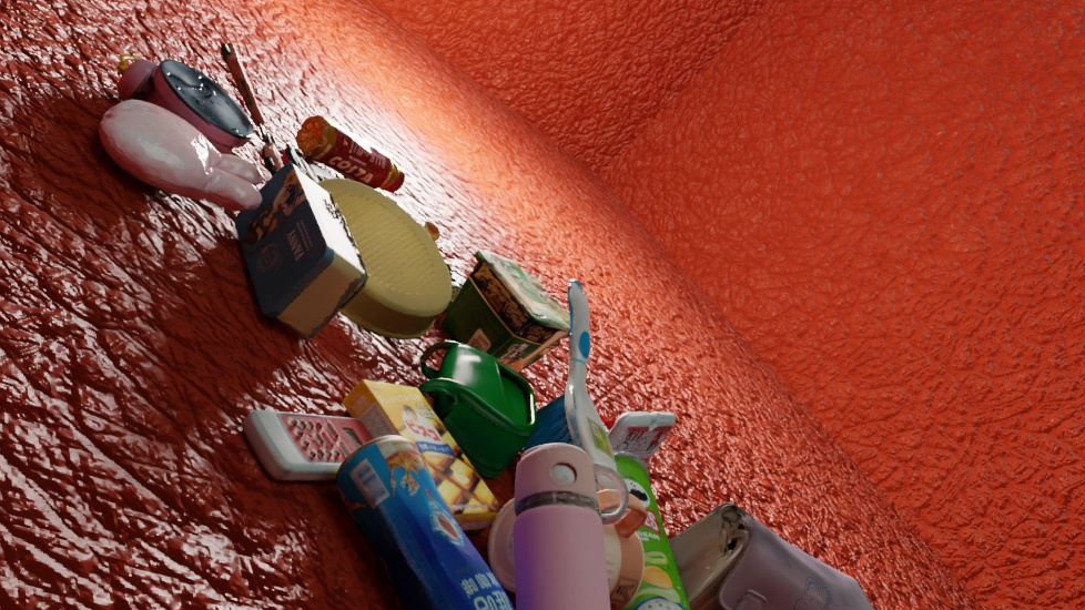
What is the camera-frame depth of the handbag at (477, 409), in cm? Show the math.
Edges: (427, 348), (509, 465)
Real size parallel to the image plane ≈ 13.8 cm
Size in the image = √((509 - 427)² + (465 - 348)²) = 143 px
Focal length ≈ 1020 px
Distance = focal length × real size / size in the image = 1020 × 13.8 / 143 = 98.4 cm
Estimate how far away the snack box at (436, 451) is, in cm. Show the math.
Edges: (362, 381), (496, 515)
Real size parallel to the image plane ≈ 15.7 cm
Size in the image = √((496 - 362)² + (515 - 381)²) = 190 px
Distance = focal length × real size / size in the image = 1020 × 15.7 / 190 = 84.3 cm
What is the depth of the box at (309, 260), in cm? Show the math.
Edges: (239, 213), (338, 312)
Real size parallel to the image plane ≈ 12.7 cm
Size in the image = √((338 - 239)² + (312 - 213)²) = 140 px
Distance = focal length × real size / size in the image = 1020 × 12.7 / 140 = 92.5 cm
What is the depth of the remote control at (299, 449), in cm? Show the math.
Edges: (243, 426), (372, 438)
Real size parallel to the image plane ≈ 9.6 cm
Size in the image = √((372 - 243)² + (438 - 426)²) = 130 px
Distance = focal length × real size / size in the image = 1020 × 9.6 / 130 = 75.3 cm
